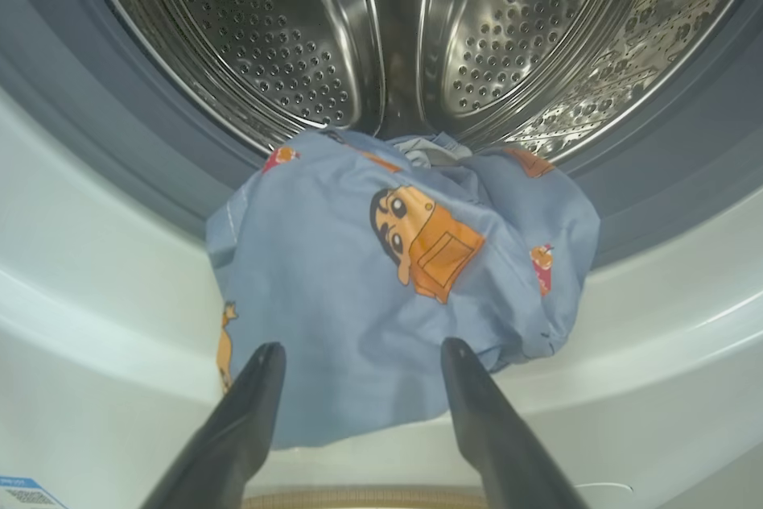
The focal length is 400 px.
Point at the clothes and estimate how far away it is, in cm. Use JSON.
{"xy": [390, 290], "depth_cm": 13.1}
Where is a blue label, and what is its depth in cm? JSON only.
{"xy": [13, 498], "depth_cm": 28.8}
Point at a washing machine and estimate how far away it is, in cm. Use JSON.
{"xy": [664, 339], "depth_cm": 20.2}
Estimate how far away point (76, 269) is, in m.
0.166
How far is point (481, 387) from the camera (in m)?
0.080
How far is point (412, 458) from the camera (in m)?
0.256
